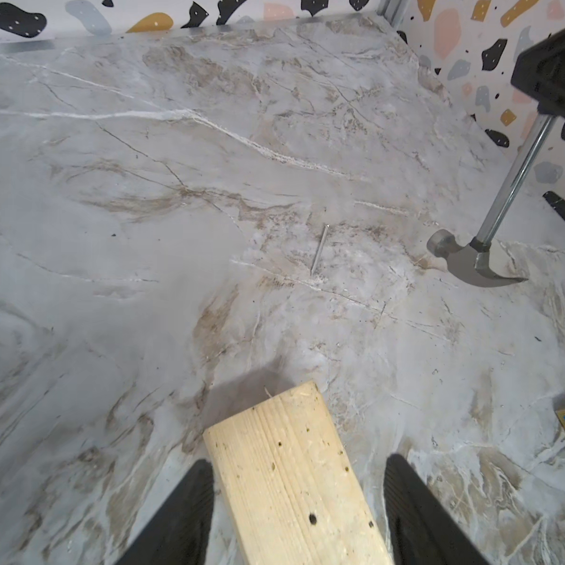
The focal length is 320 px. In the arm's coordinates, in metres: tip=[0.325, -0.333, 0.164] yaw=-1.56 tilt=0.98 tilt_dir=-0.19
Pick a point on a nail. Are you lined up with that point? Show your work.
Nail: pixel (320, 248)
Going straight down, the gripper lands at: (245, 472)
Offset right in the picture ≈ 0.066 m
Offset up in the picture ≈ 0.185 m
Picture right, in the arm's axes = (cos(yaw), sin(yaw)) = (cos(-1.56), sin(-1.56)) = (0.011, -1.000)
Picture up, in the arm's axes = (-sin(yaw), cos(yaw)) = (1.000, 0.011)
Move = offset right × picture right + offset up × picture up = 0.066 × (0.011, -1.000) + 0.185 × (1.000, 0.011) = (0.186, -0.064) m
Goal = tip + move = (0.325, -0.333) + (0.186, -0.064) = (0.511, -0.397) m
Length of the move = √(0.186² + (-0.064)²) = 0.197 m
Lined up (within 0.02 m)? 0.197 ≥ 0.02, so no
